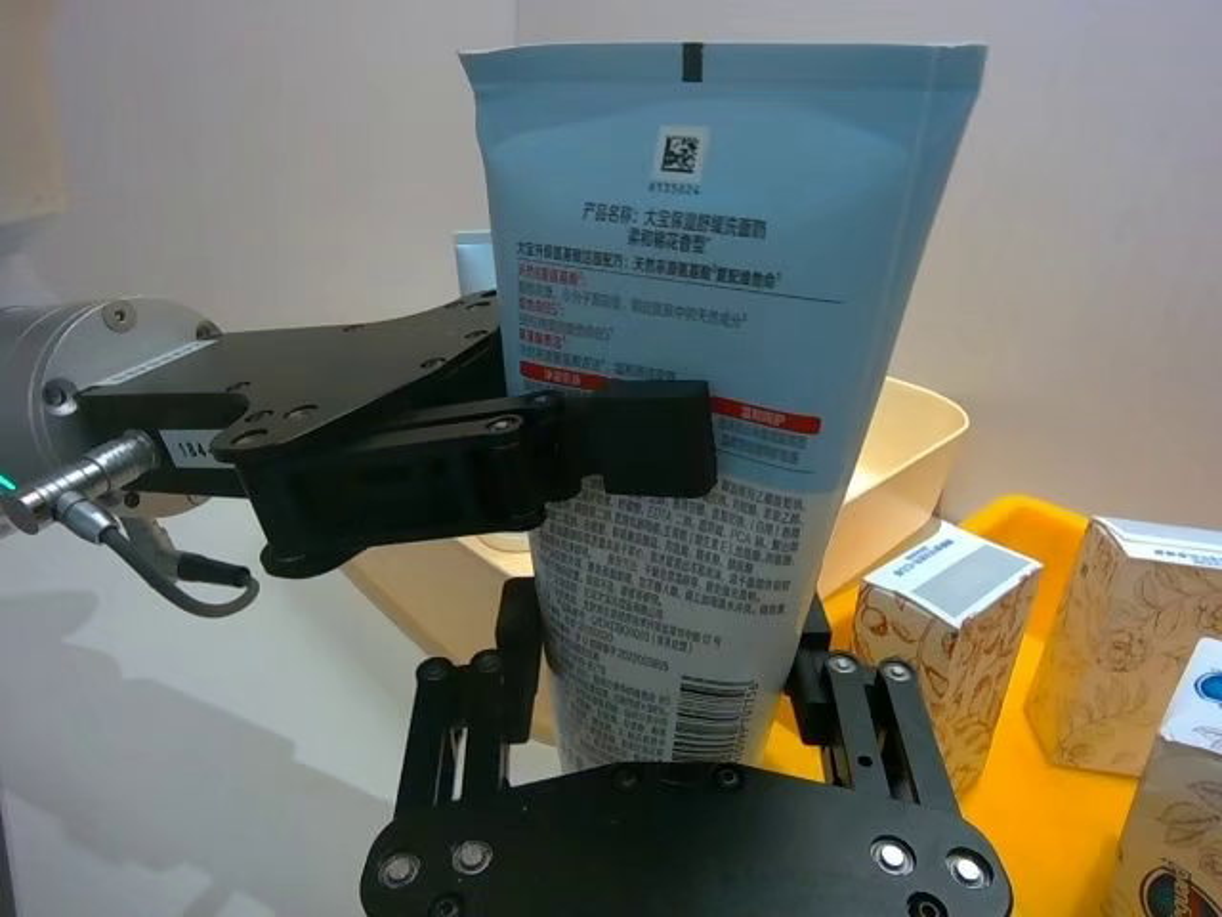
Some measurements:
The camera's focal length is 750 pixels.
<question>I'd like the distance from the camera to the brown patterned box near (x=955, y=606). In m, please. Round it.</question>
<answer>Approx. 0.23 metres.</answer>
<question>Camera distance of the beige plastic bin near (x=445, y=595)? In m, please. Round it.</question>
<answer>Approx. 0.33 metres.</answer>
